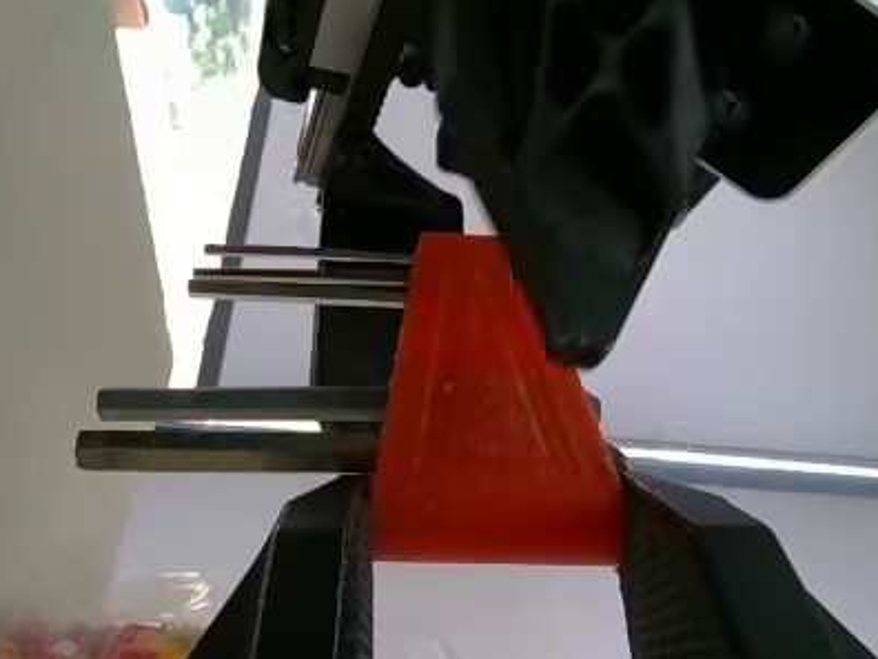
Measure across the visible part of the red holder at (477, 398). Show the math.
Real span ≈ 2.3 cm
Opposite edges: (388, 397), (588, 401)
Span in the image = √((588 − 388)² + (401 − 397)²) = 200 px
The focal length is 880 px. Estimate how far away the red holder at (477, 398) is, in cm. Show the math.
Distance = focal length × real span ÷ span in the image = 880 × 2.3 ÷ 200 = 10.1 cm
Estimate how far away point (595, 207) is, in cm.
8.9
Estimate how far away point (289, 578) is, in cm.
7.5
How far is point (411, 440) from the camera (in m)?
0.099
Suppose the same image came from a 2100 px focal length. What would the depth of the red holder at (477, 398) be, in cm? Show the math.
Distance = focal length × real span ÷ span in the image = 2100 × 2.3 ÷ 200 = 24.1 cm
